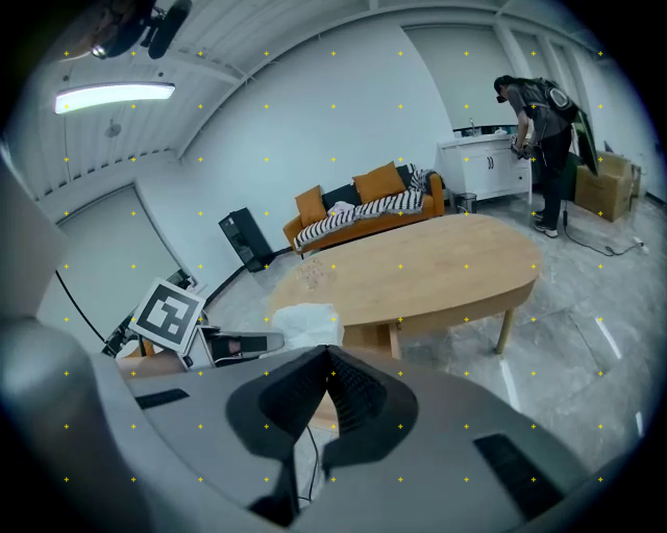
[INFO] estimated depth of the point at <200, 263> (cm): 236
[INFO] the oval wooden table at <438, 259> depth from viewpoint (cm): 41
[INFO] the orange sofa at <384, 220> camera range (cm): 141
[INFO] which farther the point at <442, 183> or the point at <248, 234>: point at <248, 234>
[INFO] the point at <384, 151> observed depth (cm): 157
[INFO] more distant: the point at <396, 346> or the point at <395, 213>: point at <395, 213>
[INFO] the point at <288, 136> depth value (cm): 167
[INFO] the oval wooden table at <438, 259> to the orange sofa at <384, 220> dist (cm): 111
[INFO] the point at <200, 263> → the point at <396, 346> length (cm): 319
